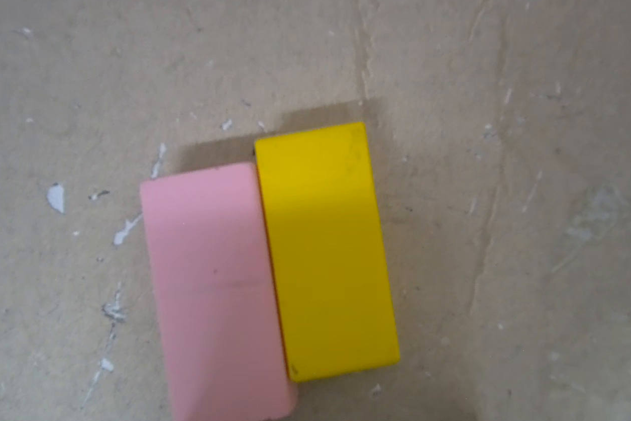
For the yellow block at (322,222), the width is 28 mm.
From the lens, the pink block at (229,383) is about 85 mm away.
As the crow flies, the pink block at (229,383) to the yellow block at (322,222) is 44 mm.
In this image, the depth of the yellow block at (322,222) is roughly 86 mm.
